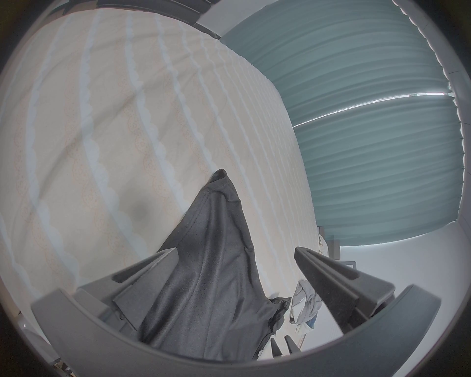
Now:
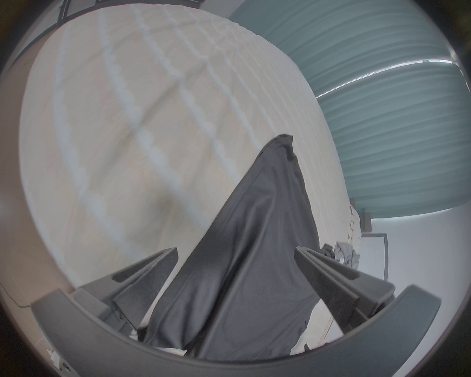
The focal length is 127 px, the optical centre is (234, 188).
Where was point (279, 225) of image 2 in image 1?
[205, 300]
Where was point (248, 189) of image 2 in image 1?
hidden
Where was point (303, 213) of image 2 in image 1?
[247, 275]
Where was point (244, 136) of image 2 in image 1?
[163, 199]
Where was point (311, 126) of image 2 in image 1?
[279, 161]
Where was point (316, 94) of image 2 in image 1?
[293, 122]
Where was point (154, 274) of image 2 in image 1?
on the gripper
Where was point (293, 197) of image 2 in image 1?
[232, 263]
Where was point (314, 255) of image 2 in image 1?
on the gripper
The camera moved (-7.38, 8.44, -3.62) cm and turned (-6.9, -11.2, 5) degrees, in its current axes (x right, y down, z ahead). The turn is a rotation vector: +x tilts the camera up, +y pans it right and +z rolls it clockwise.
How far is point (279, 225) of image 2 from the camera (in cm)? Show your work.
Same point in image 1: (205, 300)
Lens distortion: too large to triangulate
Depth ≈ 20.7 cm
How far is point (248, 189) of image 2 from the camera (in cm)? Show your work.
Same point in image 1: hidden, so can't triangulate
Depth ≈ 18.2 cm
